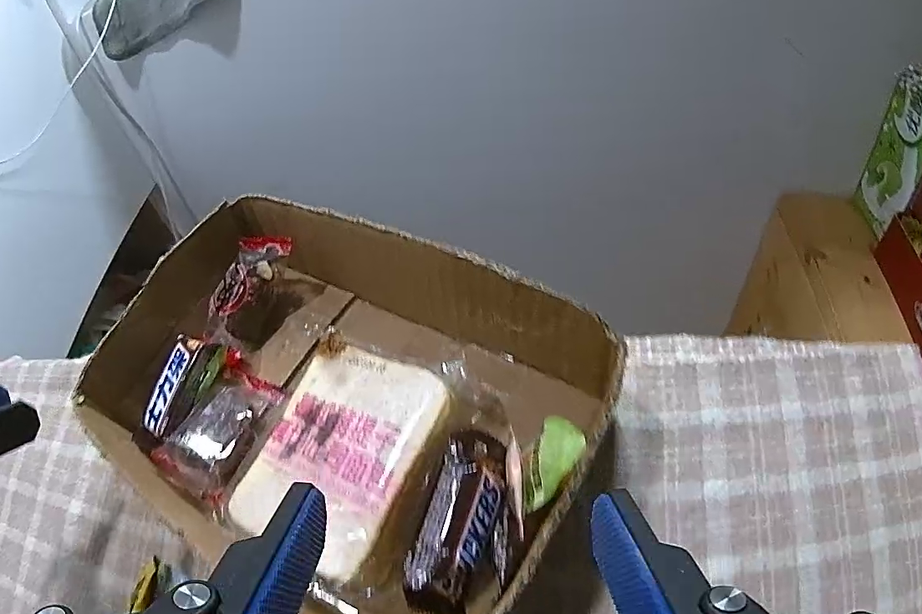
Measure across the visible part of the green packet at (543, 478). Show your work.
True size ≈ 4.2 cm
Edge pixels: (526, 514), (571, 423)
Size in the image = √((571 − 526)² + (514 − 423)²) = 102 px
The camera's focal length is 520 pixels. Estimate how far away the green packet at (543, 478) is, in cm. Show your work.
Depth = focal length × true size ÷ size in the image = 520 × 4.2 ÷ 102 = 21.4 cm
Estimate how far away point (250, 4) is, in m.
0.461
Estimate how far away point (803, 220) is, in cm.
60.6
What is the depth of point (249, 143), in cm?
64.6
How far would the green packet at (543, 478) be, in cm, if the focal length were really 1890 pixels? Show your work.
Depth = focal length × true size ÷ size in the image = 1890 × 4.2 ÷ 102 = 77.8 cm
